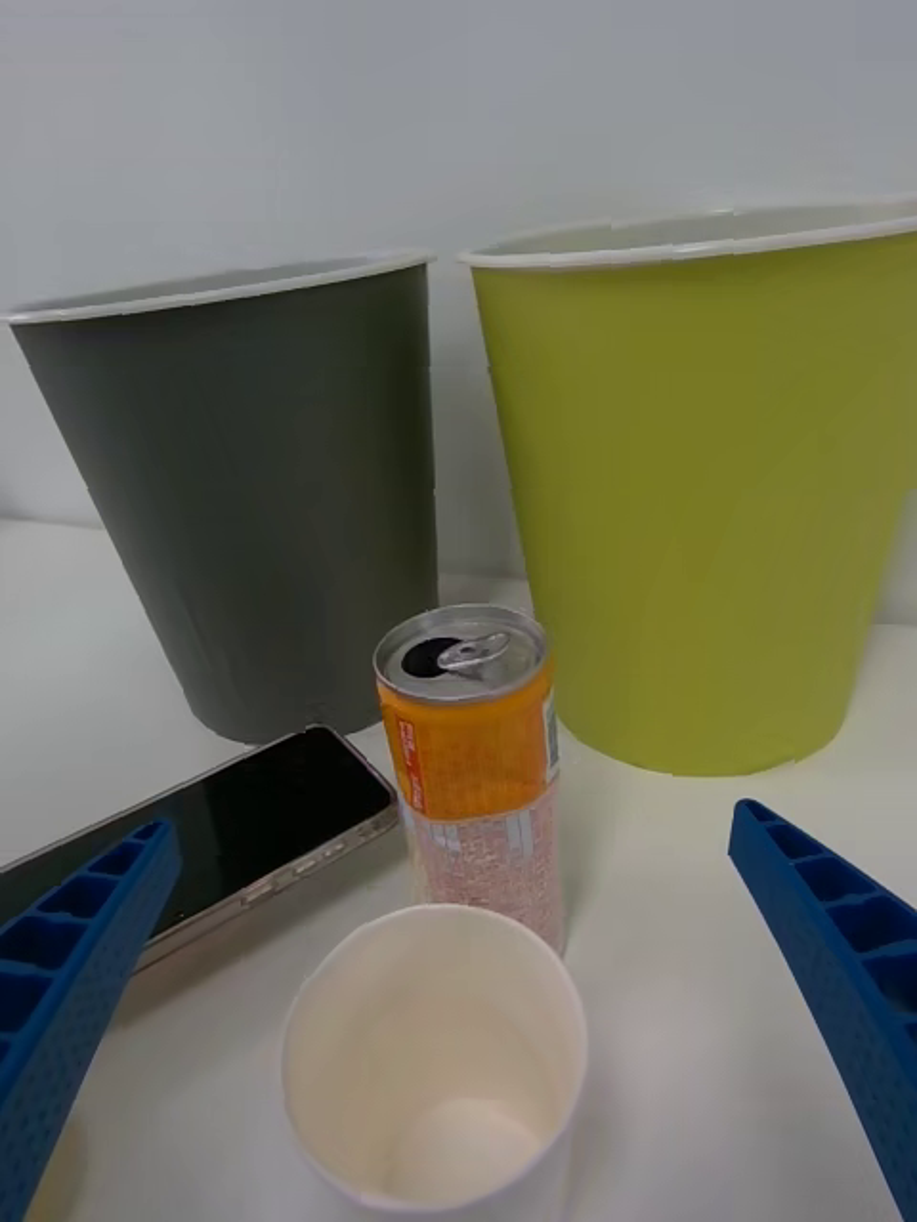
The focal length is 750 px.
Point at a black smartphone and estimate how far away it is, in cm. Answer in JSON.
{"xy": [258, 825], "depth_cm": 29.9}
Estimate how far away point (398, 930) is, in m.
0.20
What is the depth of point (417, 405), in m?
0.36
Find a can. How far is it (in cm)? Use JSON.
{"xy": [469, 718], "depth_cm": 20.4}
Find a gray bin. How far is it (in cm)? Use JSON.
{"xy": [272, 482], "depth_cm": 32.2}
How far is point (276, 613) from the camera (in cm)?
35.9
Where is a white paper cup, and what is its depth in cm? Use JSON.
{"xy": [444, 1062], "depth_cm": 22.4}
